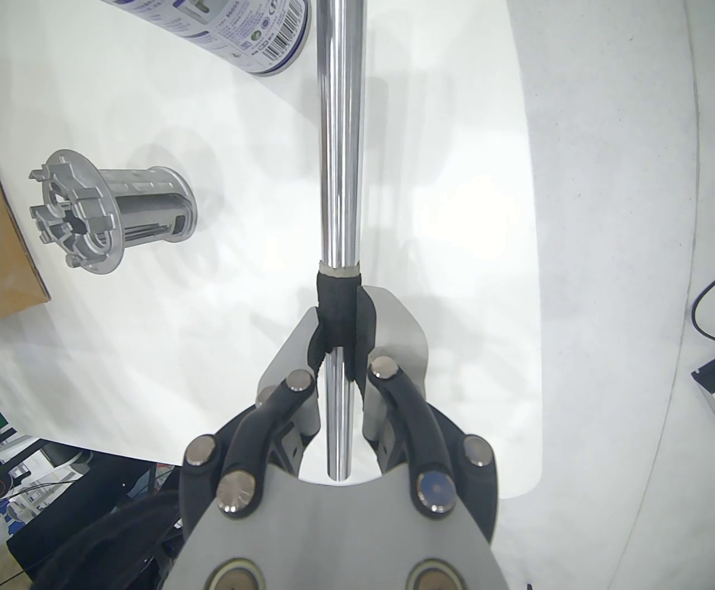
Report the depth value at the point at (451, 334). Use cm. 14.3 centimetres.
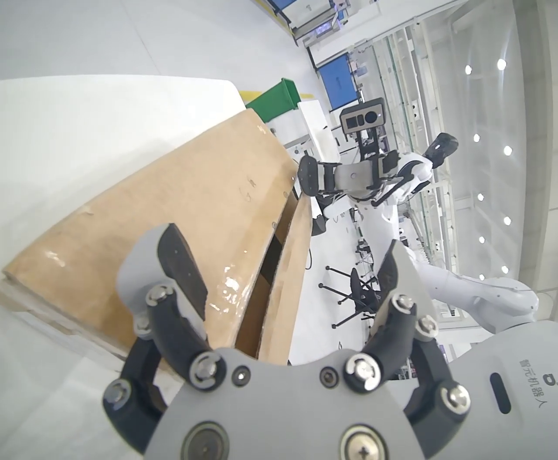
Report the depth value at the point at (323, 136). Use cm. 180.1 centimetres.
